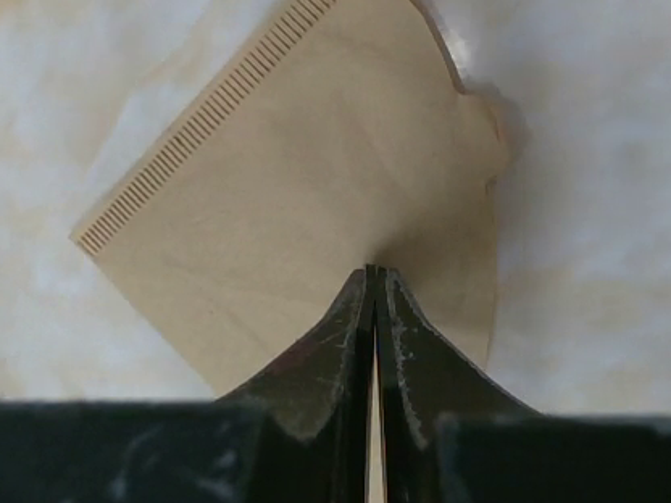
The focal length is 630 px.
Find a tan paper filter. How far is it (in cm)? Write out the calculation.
Location: (334, 153)
Edges: (211, 83), (482, 363)
Apparent size = √((482 - 211)² + (363 - 83)²) = 390 px
Physical size ≈ 9.3 cm
Depth = focal length × physical size / apparent size = 630 × 9.3 / 390 = 15.0 cm
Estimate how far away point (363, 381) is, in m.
0.08
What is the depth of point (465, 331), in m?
0.15
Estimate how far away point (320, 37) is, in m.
0.14
